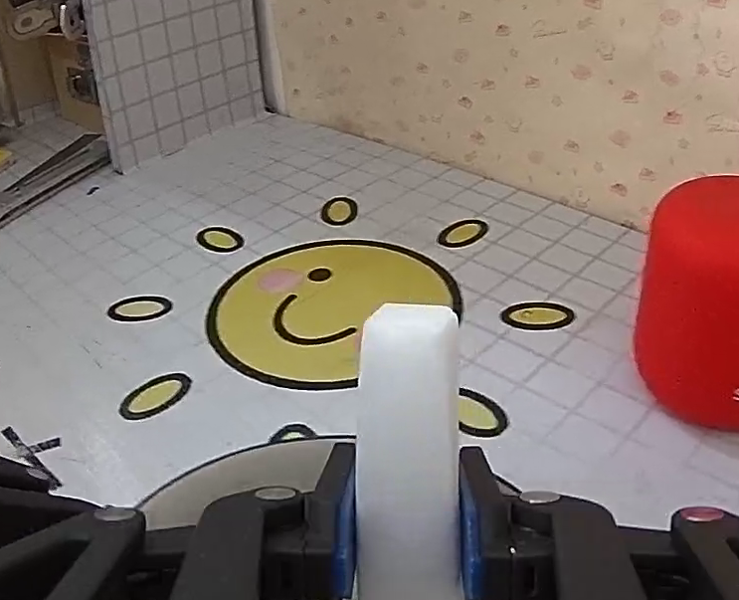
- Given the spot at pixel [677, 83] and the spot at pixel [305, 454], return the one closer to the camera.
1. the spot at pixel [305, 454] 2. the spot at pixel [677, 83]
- 1.
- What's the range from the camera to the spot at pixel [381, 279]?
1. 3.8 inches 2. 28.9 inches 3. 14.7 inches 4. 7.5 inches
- 3.
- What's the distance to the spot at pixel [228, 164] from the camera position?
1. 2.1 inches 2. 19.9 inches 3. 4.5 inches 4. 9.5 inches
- 2.
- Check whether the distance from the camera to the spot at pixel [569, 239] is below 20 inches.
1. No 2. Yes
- 2.
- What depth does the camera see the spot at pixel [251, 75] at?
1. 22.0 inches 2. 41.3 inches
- 1.
